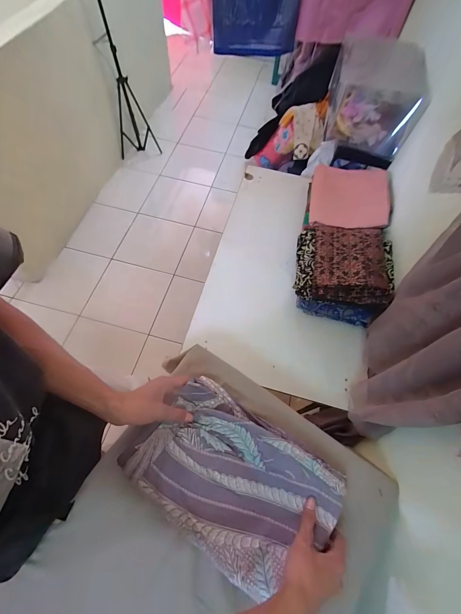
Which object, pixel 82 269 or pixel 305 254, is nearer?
pixel 305 254

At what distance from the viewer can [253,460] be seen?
48.5 centimetres

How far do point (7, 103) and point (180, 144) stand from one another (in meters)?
1.157

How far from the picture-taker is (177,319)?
1528 mm

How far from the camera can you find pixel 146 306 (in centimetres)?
157.5

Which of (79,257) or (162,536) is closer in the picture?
(162,536)

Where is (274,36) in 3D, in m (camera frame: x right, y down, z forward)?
(0.196, -1.216, 1.233)

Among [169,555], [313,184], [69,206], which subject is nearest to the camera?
[169,555]

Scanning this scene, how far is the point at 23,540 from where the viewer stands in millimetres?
383

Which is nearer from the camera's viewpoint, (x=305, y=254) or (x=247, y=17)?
(x=305, y=254)

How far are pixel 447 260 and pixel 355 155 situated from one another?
625 millimetres

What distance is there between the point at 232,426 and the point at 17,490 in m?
0.315

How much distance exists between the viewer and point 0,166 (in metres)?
1.379

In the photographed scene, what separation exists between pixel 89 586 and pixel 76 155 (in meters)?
1.796

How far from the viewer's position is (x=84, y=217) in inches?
67.06

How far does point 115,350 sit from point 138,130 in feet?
5.555

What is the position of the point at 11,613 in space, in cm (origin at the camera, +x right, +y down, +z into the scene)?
(-31.6, 44.4, 39.6)

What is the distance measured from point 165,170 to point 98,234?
1202 mm

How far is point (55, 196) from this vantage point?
1575 mm

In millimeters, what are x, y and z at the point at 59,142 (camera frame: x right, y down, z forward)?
(-901, -872, 1448)

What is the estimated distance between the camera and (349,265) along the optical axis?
0.696 metres

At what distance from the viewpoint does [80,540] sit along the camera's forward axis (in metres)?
0.452

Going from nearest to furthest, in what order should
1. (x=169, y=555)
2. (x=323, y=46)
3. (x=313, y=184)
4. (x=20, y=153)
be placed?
(x=169, y=555), (x=313, y=184), (x=323, y=46), (x=20, y=153)
